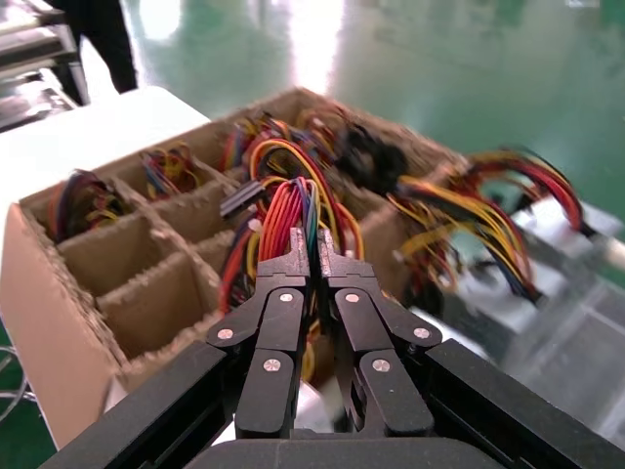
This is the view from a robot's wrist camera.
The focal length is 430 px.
| measured depth of point (349, 53) (cm) | 318.6 |
| point (620, 28) depth from viewpoint (cm) | 330.9 |
| more distant: point (13, 393) or point (46, 319) | point (13, 393) |
